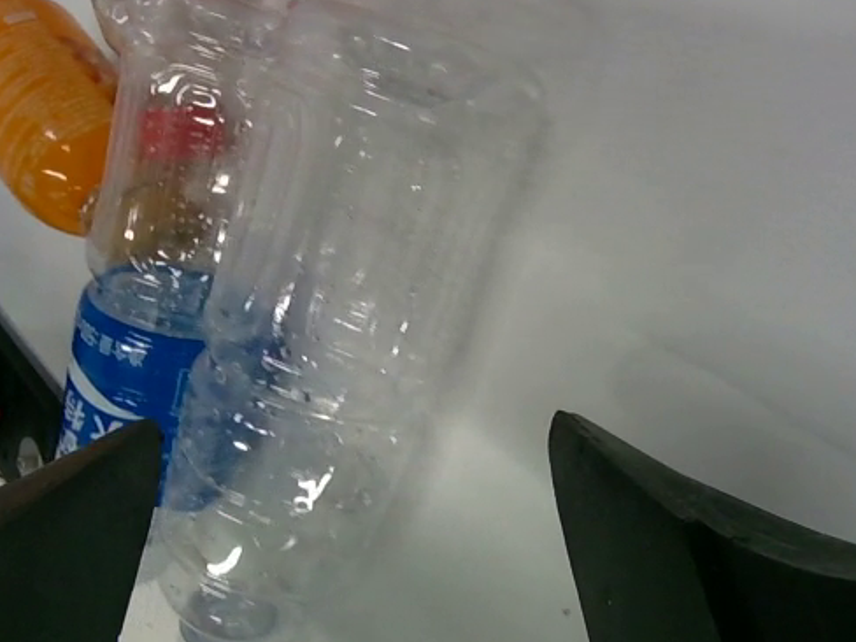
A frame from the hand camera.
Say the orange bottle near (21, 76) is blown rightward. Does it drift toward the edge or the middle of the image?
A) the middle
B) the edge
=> A) the middle
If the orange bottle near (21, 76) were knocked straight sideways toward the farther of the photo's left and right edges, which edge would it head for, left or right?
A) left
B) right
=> B) right
